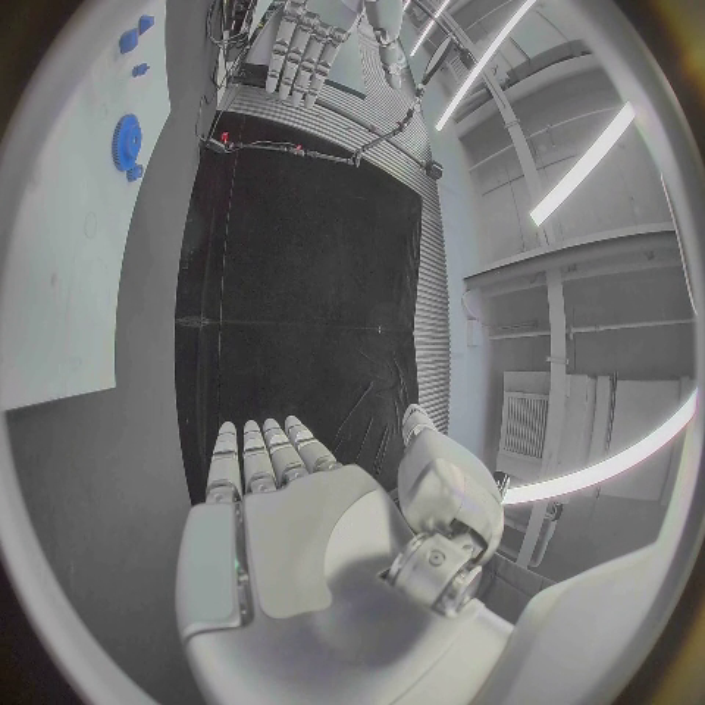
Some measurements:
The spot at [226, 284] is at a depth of 733 millimeters.
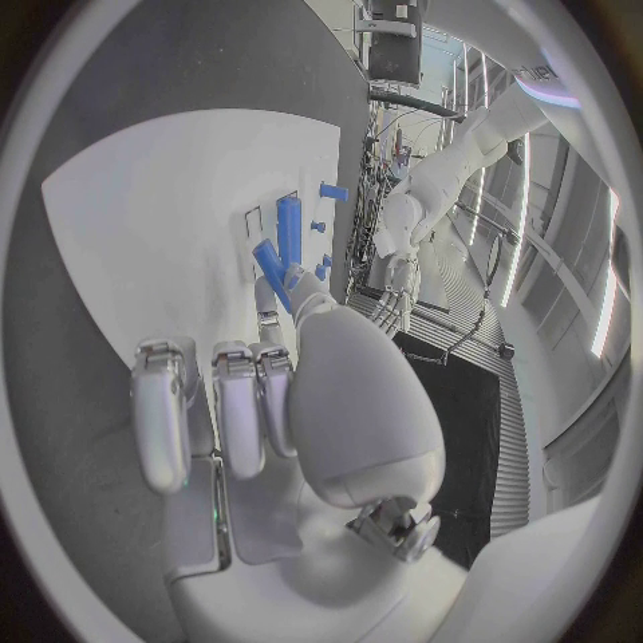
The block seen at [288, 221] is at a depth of 165 millimeters.
